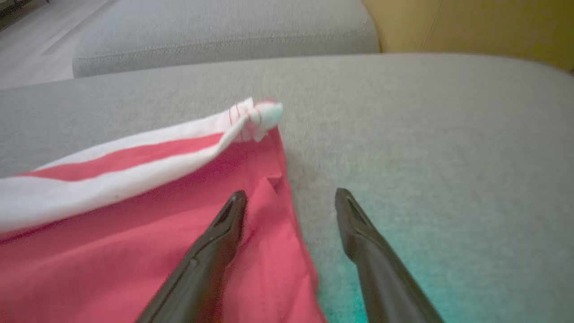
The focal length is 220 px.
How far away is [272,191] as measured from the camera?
0.328ft

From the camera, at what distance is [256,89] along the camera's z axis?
0.178 meters

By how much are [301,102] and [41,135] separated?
0.194m

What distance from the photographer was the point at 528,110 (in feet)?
0.513

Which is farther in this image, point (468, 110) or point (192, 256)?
point (468, 110)

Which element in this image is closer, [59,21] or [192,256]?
[192,256]

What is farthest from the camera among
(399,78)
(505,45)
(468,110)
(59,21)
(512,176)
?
(59,21)

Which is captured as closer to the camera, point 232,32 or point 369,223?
point 369,223

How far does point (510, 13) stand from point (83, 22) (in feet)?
7.396

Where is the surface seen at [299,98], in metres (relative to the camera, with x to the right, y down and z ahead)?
(0.009, -0.062, 0.168)

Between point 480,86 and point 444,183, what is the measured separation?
0.123 metres

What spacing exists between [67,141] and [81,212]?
0.089 meters

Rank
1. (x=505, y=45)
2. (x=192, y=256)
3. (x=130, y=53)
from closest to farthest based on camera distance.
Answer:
(x=192, y=256) < (x=505, y=45) < (x=130, y=53)

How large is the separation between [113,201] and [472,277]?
16.0 centimetres

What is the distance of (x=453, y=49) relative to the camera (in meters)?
0.309

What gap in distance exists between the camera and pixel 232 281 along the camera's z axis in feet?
0.271

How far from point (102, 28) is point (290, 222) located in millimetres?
510

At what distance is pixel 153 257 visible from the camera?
85 mm

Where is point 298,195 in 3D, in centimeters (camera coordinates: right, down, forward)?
(0.6, 0.8, 11.5)

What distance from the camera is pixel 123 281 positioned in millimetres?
82

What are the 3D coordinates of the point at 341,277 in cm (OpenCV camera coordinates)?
(2.2, 4.1, 9.2)

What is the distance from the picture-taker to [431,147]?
0.133 meters

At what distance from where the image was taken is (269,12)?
0.350 meters
